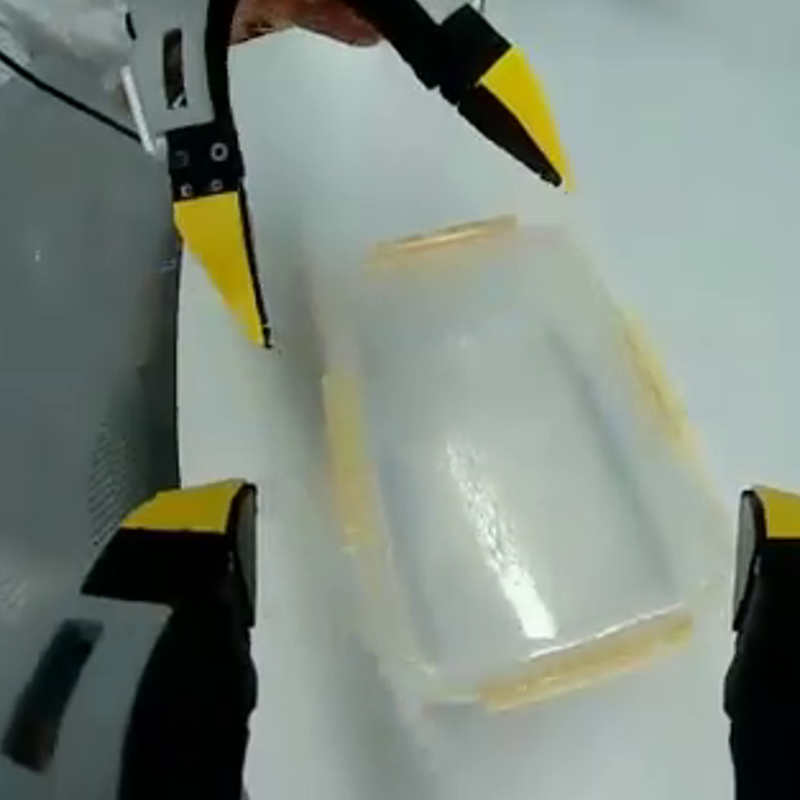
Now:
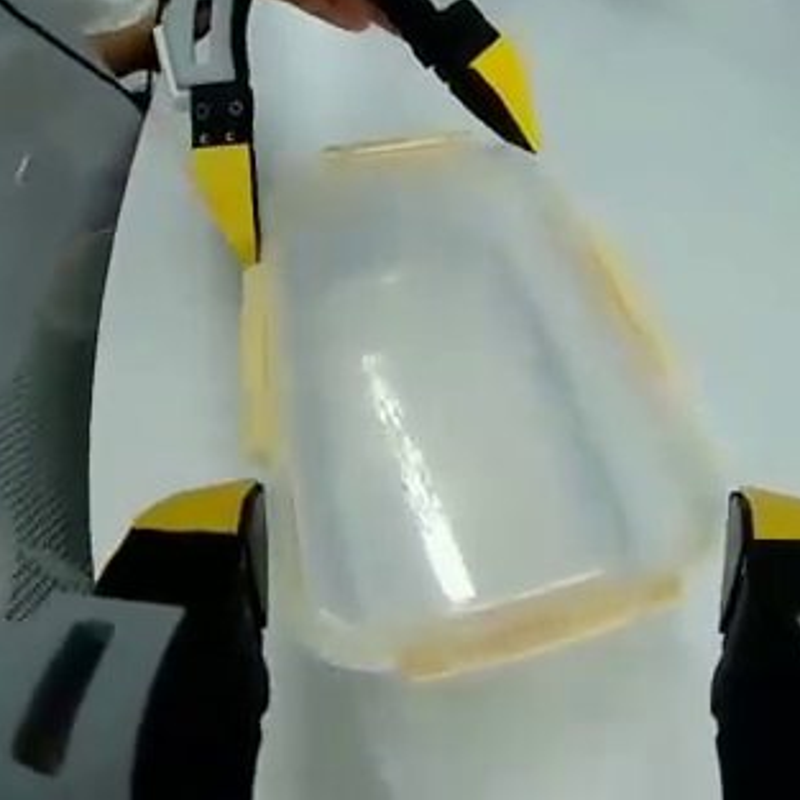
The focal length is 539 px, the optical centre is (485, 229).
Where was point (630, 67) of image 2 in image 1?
[661, 91]
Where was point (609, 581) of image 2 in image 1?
[655, 618]
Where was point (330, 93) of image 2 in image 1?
[370, 148]
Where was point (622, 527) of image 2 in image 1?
[666, 571]
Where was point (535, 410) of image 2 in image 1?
[588, 469]
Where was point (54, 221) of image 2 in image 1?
[116, 306]
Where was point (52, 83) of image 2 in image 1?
[93, 165]
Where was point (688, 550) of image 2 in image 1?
[724, 587]
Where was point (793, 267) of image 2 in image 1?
out of view
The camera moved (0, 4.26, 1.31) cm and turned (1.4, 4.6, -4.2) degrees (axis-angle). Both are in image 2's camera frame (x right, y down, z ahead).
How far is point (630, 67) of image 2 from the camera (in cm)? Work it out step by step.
Same point in image 1: (661, 91)
Lens distortion: too large to triangulate
Depth ≈ 45.8 cm
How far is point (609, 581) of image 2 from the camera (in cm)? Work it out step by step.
Same point in image 1: (655, 618)
Lens distortion: too large to triangulate
Depth ≈ 15.7 cm
